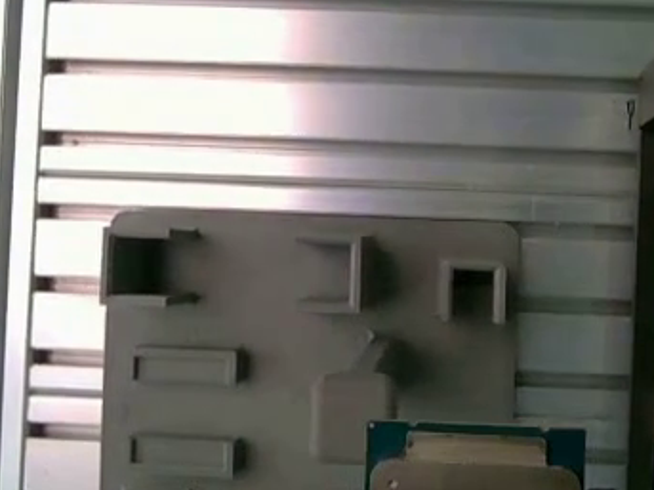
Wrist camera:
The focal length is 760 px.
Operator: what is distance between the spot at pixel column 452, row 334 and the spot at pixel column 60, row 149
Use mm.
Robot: Around 237 mm.
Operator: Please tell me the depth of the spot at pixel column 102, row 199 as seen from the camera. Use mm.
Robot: Around 432 mm.
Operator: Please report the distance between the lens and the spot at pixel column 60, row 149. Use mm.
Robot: Around 436 mm.
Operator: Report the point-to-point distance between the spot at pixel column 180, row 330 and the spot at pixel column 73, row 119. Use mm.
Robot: Around 131 mm.
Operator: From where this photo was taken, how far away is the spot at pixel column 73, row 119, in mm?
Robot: Around 434 mm.
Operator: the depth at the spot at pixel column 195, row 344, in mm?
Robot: Around 415 mm.
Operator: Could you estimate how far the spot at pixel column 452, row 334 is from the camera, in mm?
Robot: Around 395 mm.
